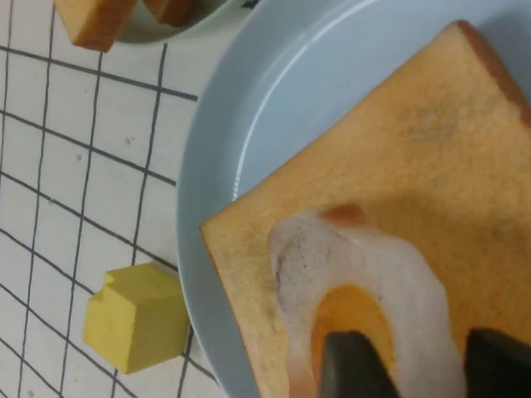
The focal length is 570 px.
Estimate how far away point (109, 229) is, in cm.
29.9
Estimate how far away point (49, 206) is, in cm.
33.9
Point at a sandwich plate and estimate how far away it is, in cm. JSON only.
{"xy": [317, 49], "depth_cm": 19.8}
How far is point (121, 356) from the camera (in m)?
0.251
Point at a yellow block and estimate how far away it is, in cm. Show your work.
Position in the image: (138, 322)
Edge pixels: (121, 269), (146, 367)
Size in pixels = sqrt((146 - 121)**2 + (367 - 269)**2) = 101 px
Real size ~ 4.6 cm
Distance = focal length * real size / size in pixels = 570 * 4.6 / 101 = 26.0 cm
